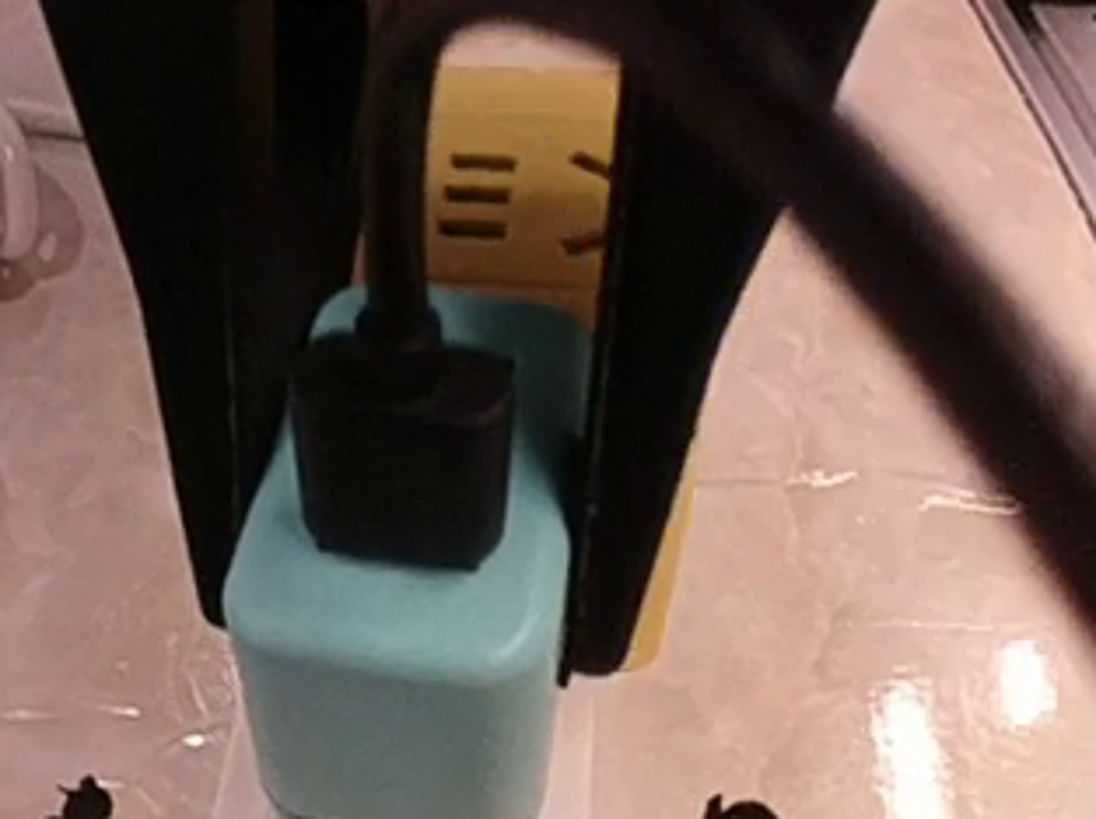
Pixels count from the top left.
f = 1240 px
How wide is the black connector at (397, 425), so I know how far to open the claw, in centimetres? Close to 1.5 centimetres.
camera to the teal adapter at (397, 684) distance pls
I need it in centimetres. Close to 8.5 centimetres.
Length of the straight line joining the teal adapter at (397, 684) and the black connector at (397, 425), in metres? Best guess: 0.021 metres.
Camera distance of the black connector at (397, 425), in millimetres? I'd say 80 millimetres.
